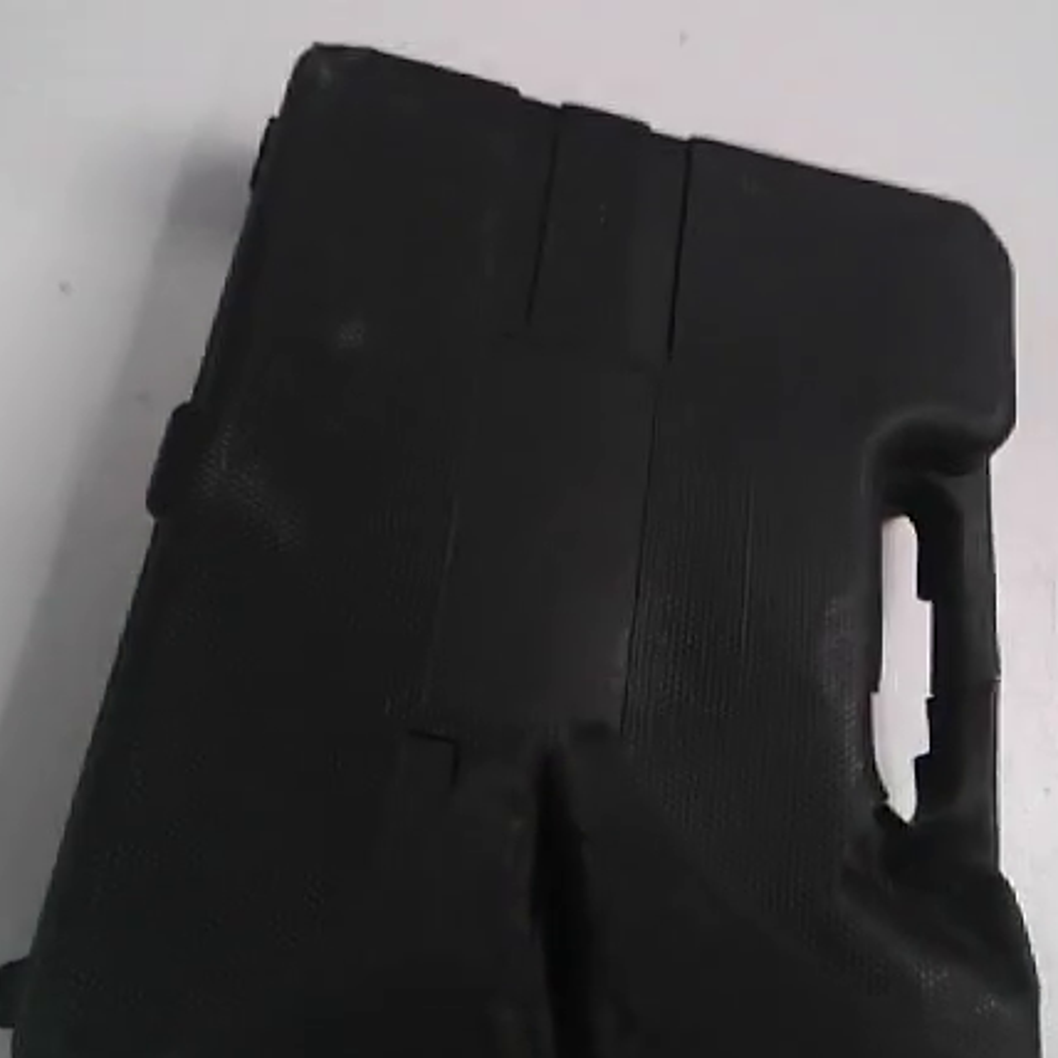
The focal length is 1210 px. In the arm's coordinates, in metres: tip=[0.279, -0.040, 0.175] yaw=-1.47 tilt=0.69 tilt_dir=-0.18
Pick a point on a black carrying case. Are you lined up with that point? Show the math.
Black carrying case: at (814, 446)
Spot straight below the gripper: (360, 893)
Offset right in the image ≈ 0.106 m
Offset up in the image ≈ 0.110 m
Image right, in the arm's axes = (cos(yaw), sin(yaw)) = (cos(-1.47), sin(-1.47)) = (0.101, -0.995)
Image up, in the arm's axes = (-sin(yaw), cos(yaw)) = (0.995, 0.101)
Move = offset right * image right + offset up * image up = 0.106 * (0.101, -0.995) + 0.110 * (0.995, 0.101) = (0.120, -0.094) m
New position = tip + move = (0.279, -0.040) + (0.120, -0.094) = (0.399, -0.134) m
Distance to move = sqrt(0.120^2 + (-0.094)^2) = 0.152 m
Lined up (within 0.02 m)? 0.152 >= 0.02, so no
